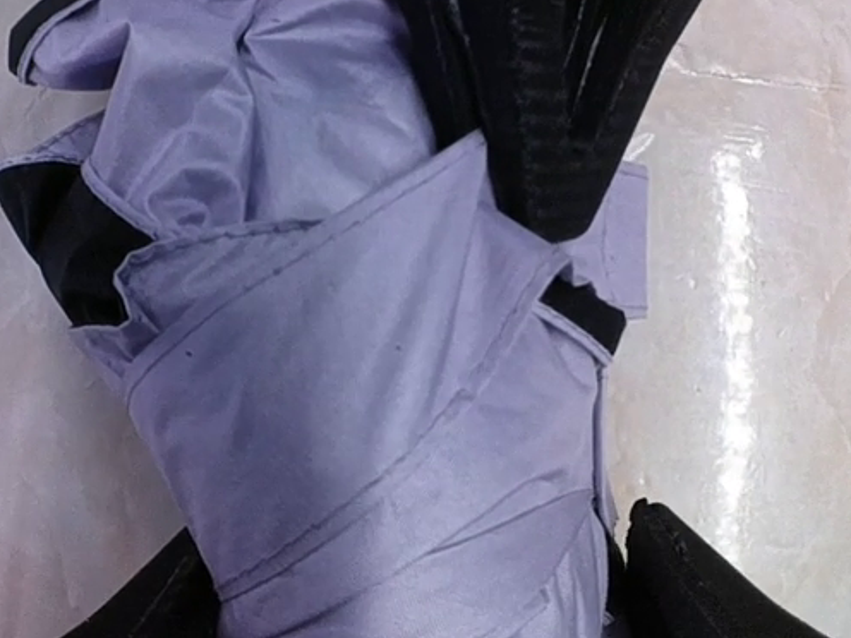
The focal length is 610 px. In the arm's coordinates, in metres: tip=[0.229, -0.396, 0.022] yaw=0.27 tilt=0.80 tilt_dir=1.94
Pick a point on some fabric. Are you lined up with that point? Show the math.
Fabric: pixel (371, 397)
Spot straight below the gripper: (431, 542)
Gap right in the image: about -0.002 m
Gap up in the image: about 0.022 m
Image right, in the arm's axes = (cos(yaw), sin(yaw)) = (cos(0.27), sin(0.27)) = (0.964, 0.267)
Image up, in the arm's axes = (-sin(yaw), cos(yaw)) = (-0.267, 0.964)
Move = gap right * image right + gap up * image up = -0.002 * (0.964, 0.267) + 0.022 * (-0.267, 0.964) = (-0.008, 0.021) m
Target = tip + move = (0.229, -0.396) + (-0.008, 0.021) = (0.221, -0.375) m
Length of the move = sqrt((-0.008)^2 + 0.021^2) = 0.022 m
Lined up (within 0.02 m)? 0.022 >= 0.02, so no
